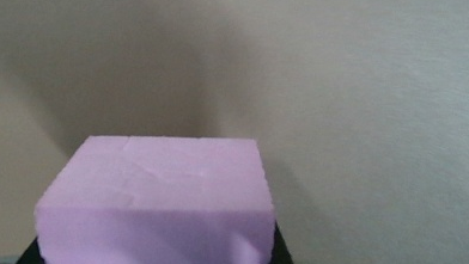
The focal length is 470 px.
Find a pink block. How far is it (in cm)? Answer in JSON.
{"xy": [154, 226], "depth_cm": 11.6}
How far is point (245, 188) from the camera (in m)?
0.13
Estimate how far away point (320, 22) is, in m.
0.20
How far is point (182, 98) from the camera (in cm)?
21.9
